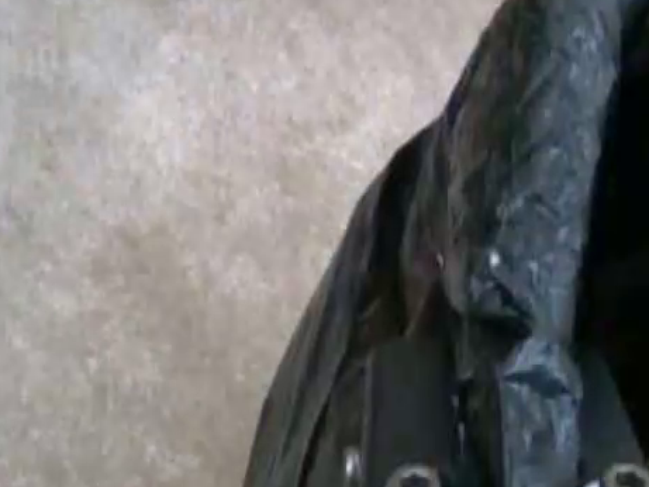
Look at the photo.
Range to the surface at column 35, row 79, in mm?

~484 mm

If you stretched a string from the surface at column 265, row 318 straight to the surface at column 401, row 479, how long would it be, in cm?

~38 cm

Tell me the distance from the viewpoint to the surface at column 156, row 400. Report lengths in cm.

~40 cm

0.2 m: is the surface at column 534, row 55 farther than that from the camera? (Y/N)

N

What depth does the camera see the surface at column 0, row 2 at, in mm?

~506 mm

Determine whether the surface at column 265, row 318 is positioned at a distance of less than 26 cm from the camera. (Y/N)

N

